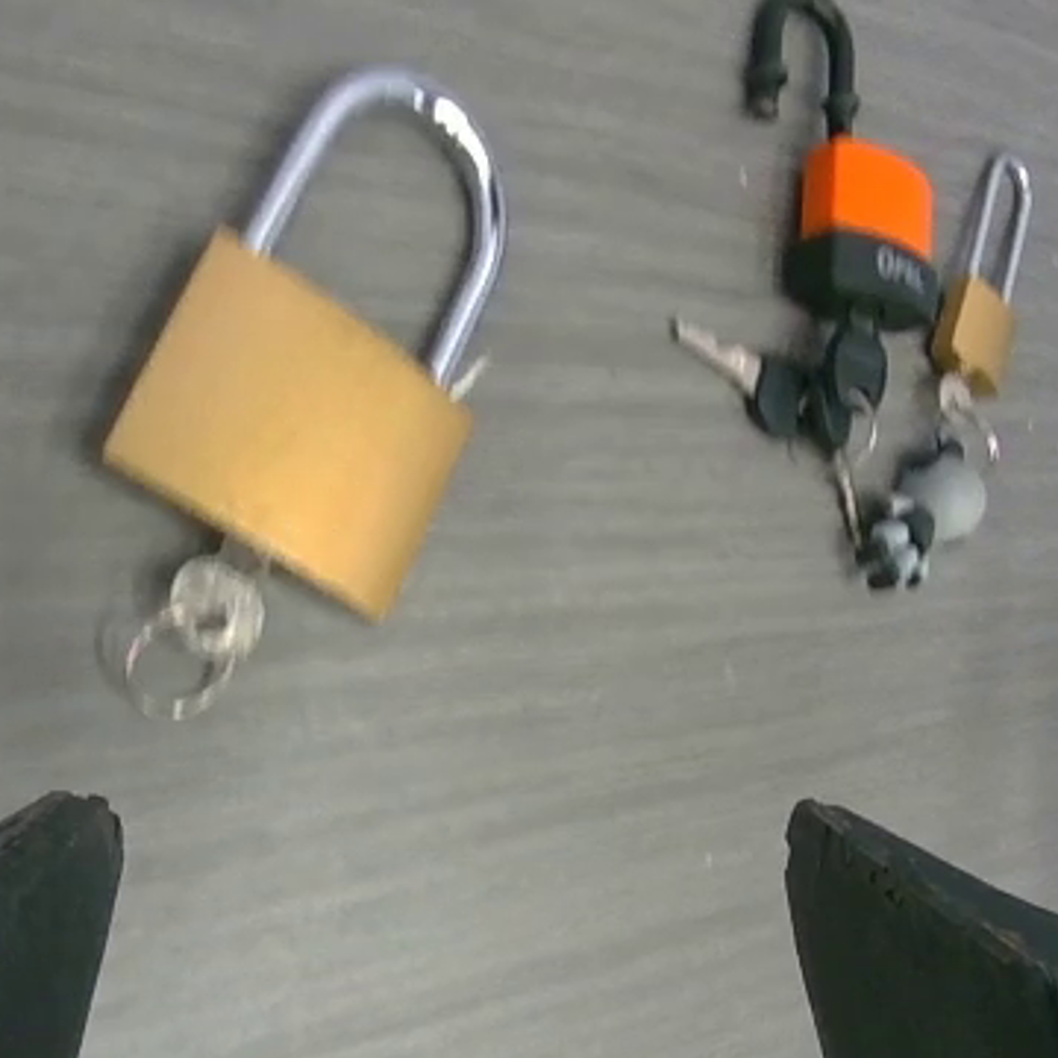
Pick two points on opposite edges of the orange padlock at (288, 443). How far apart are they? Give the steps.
Real size ≈ 13.1 cm
Edge pixels: (187, 646), (458, 104)
Size in the image = √((458 − 187)² + (646 − 104)²) = 606 px
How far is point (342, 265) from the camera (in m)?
0.245
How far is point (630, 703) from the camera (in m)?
0.299
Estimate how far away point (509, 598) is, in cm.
27.5
